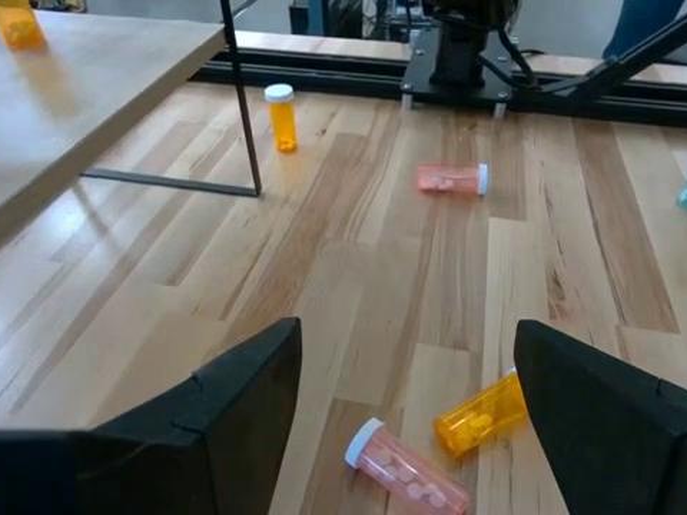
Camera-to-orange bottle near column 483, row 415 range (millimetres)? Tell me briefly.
Looks like 256 millimeters.
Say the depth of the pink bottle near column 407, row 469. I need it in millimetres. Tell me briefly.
234 millimeters.
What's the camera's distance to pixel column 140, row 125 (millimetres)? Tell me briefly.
Looks like 538 millimeters.
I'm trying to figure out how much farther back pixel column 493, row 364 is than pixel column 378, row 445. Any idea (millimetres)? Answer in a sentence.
Depth difference is 53 millimeters.
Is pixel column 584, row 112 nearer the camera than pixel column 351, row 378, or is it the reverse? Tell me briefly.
Should be pixel column 351, row 378.
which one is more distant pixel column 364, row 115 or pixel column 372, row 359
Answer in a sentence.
Pixel column 364, row 115 is farther.
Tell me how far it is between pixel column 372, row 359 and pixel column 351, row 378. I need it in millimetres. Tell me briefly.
roughly 19 millimeters
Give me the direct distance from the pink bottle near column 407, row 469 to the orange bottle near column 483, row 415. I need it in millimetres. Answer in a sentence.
That's roughly 55 millimeters.
